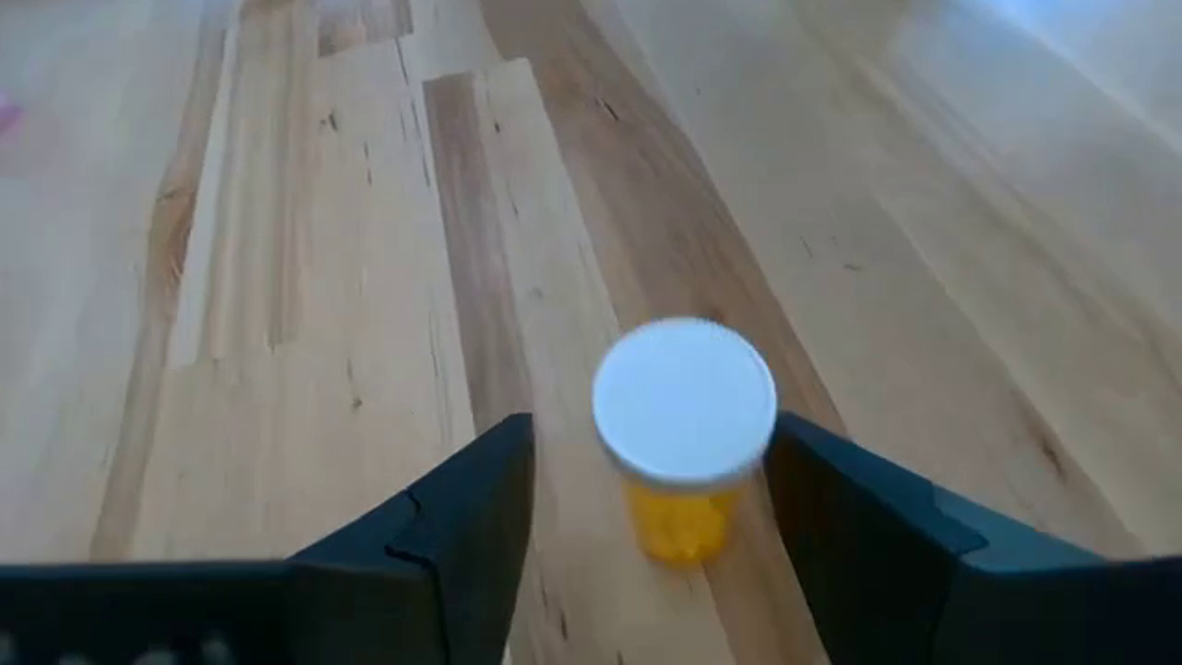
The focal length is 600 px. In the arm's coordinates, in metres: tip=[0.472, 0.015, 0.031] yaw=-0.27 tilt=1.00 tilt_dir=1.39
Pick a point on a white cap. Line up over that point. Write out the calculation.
White cap: at (684, 396)
Going straight down, the gripper lands at: (661, 435)
Offset right in the picture: about 0.004 m
Offset up in the picture: about -0.007 m (measured parallel to the ground, though from here the point appears above the landing spot)
Picture right, in the arm's axes = (cos(yaw), sin(yaw)) = (cos(-0.27), sin(-0.27)) = (0.964, -0.267)
Picture up, in the arm's axes = (-sin(yaw), cos(yaw)) = (0.267, 0.964)
Move = offset right * picture right + offset up * picture up = 0.004 * (0.964, -0.267) + (-0.007) * (0.267, 0.964) = (0.002, -0.008) m
New position = tip + move = (0.472, 0.015) + (0.002, -0.008) = (0.474, 0.007) m
Length of the move = sqrt(0.002^2 + (-0.008)^2) = 0.008 m
Already lined up (within 0.02 m)? 0.008 < 0.02, so yes
